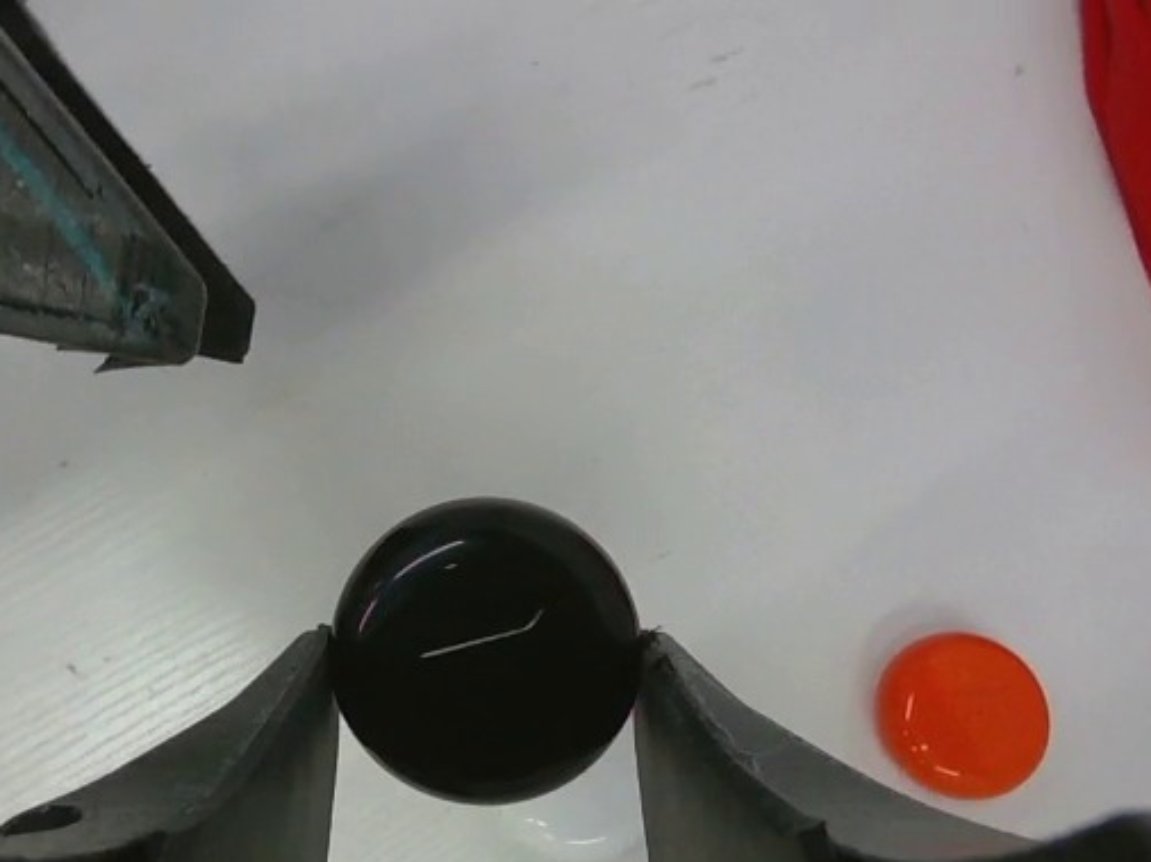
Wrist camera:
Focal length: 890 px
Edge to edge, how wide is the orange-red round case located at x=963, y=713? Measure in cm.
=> Approx. 4.8 centimeters
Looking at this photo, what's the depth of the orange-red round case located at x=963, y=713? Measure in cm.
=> Approx. 25.4 centimeters
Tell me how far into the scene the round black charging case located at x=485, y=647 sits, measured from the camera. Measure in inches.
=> Approx. 5.2 inches
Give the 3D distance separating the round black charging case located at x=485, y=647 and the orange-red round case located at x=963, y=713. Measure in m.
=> Approx. 0.186 meters
